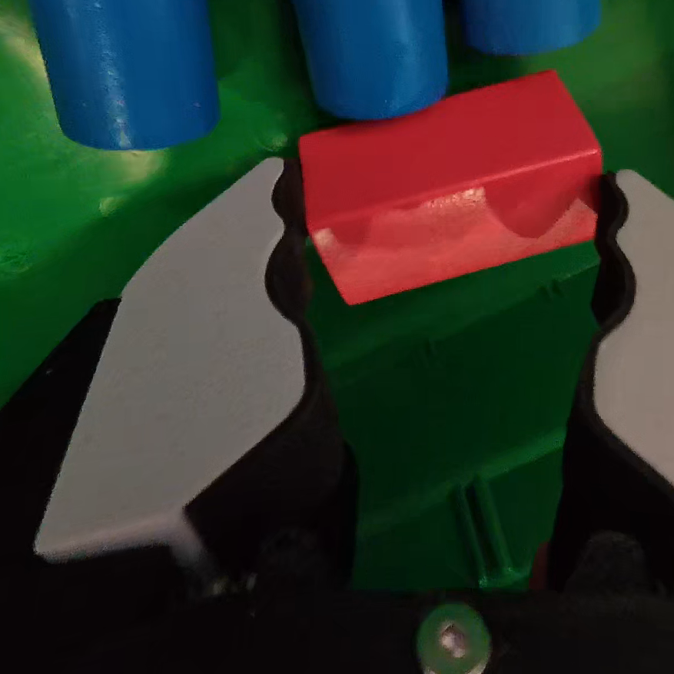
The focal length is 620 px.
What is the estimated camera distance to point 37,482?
75 mm

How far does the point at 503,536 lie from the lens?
0.545 feet

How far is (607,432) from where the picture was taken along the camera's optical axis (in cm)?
7.0

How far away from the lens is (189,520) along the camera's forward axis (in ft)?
0.23

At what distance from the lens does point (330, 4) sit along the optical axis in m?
0.11

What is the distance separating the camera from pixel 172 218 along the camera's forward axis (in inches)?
6.67

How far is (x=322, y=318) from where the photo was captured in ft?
0.65

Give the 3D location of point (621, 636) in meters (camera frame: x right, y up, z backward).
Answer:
(0.023, -0.024, -0.052)

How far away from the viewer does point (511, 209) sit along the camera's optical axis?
122 millimetres

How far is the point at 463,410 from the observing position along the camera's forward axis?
0.19 meters
